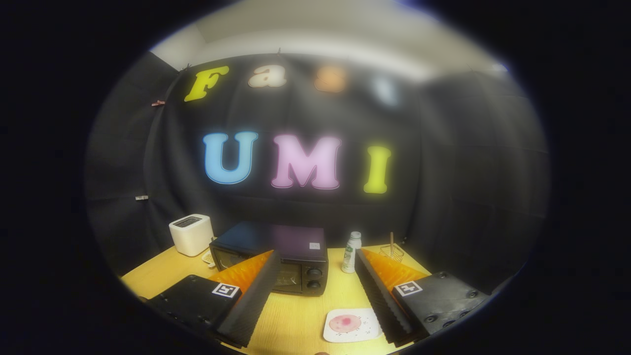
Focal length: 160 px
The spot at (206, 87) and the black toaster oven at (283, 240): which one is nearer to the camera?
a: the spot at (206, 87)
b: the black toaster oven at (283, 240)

b

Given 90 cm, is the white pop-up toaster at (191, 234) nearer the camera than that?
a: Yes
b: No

a

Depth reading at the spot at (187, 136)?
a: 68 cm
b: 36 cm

a

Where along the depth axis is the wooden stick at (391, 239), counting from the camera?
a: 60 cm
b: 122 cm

a

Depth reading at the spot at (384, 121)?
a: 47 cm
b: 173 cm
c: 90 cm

c

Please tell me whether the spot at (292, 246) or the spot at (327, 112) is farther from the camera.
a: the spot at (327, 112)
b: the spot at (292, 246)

a

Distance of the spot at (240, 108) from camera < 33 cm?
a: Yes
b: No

b

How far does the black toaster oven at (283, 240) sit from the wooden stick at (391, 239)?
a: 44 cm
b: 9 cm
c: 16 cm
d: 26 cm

a

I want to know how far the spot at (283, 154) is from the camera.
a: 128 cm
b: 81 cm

b

